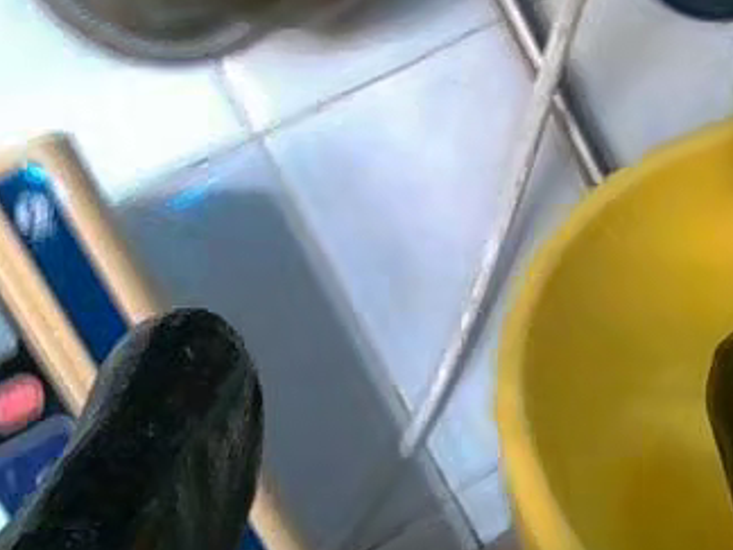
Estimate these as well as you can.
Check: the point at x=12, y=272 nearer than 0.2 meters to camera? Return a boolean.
False

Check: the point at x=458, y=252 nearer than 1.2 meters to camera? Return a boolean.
True

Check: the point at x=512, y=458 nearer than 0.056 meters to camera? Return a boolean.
False

